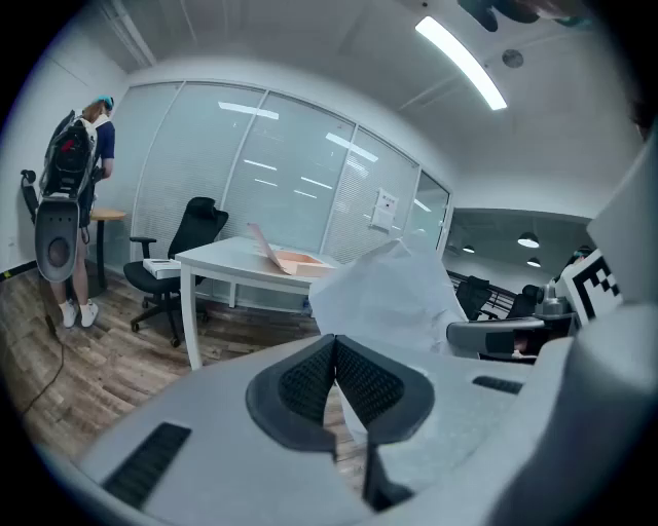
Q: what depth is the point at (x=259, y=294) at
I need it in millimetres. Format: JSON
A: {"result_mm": 1570}
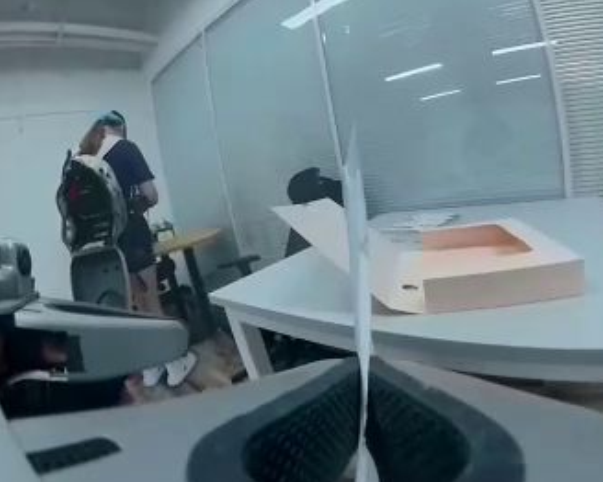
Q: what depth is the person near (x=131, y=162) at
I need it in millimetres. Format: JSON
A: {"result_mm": 1379}
